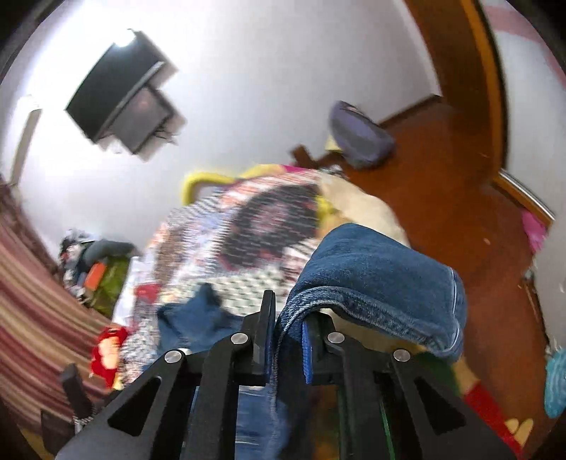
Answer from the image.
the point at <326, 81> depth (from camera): 1168 millimeters
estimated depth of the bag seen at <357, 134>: 1200 millimeters
